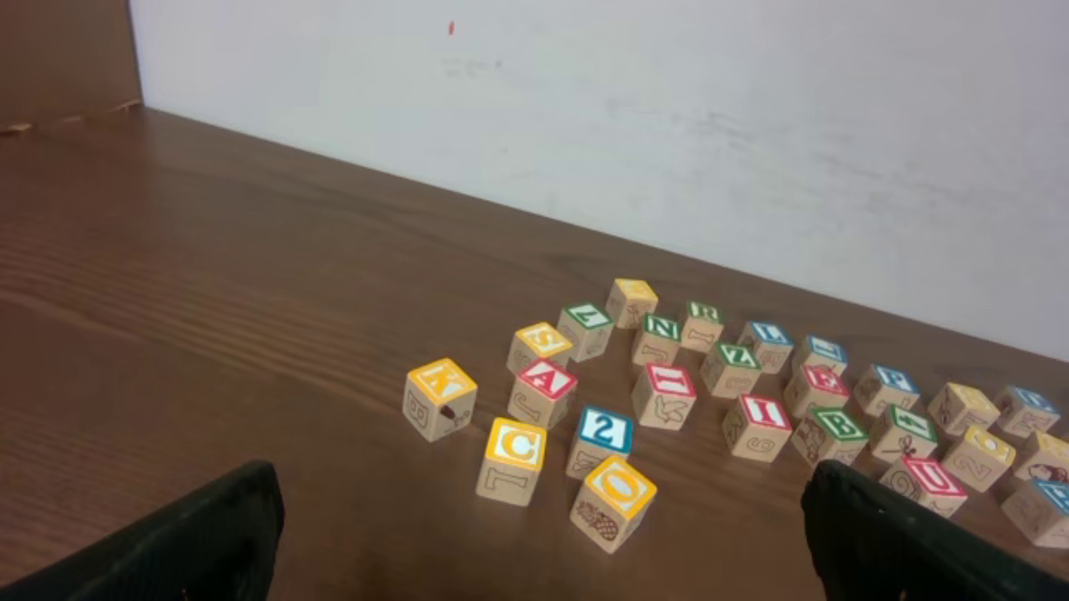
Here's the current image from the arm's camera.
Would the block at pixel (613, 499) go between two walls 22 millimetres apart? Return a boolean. false
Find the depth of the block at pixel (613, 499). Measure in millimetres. Roughly 267 millimetres from the viewpoint.
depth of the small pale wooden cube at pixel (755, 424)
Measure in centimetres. Estimated at 34.3 centimetres.
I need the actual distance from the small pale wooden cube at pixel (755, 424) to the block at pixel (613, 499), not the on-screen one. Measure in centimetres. Straight line: 12.8 centimetres.
